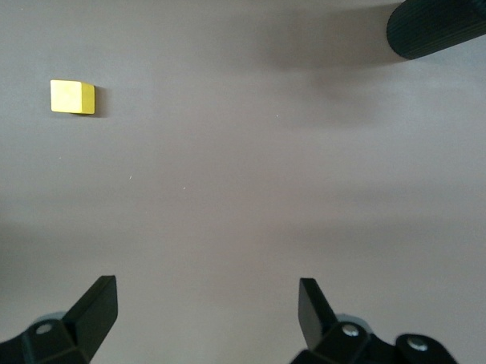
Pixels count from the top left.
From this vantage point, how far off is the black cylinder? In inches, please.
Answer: 14.4
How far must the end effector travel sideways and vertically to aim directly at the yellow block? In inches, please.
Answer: 9.3 left, then 5.6 up
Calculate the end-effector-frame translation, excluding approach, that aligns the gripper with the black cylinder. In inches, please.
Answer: 10.4 right, then 8.7 up
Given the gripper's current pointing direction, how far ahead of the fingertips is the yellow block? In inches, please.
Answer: 13.4
